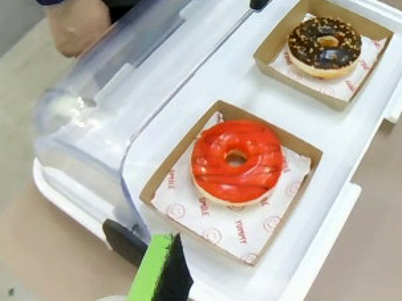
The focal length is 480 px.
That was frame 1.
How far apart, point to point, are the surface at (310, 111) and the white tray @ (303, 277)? Estimated: 19.6 centimeters.
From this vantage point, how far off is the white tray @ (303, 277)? 42.3 centimeters or so.
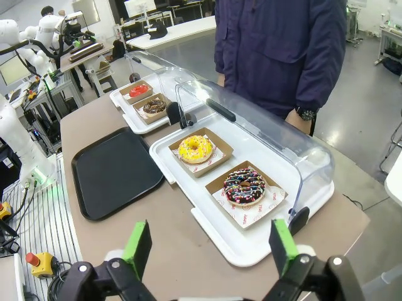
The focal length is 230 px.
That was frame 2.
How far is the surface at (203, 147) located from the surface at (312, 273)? approx 51.0 centimeters
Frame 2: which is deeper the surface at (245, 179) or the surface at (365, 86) The surface at (365, 86), it's more distant.
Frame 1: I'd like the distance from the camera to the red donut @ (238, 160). 48.5 centimeters, roughly.
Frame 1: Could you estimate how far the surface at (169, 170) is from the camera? Looks like 49.6 centimeters.
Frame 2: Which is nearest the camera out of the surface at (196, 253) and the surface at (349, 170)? The surface at (196, 253) is nearer the lens.
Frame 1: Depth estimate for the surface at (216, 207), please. 47.9 centimeters from the camera.
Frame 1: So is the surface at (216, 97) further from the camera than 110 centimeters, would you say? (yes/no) No.
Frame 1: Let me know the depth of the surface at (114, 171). I'd say 36.6 centimeters.
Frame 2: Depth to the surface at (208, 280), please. Roughly 38.1 centimeters.
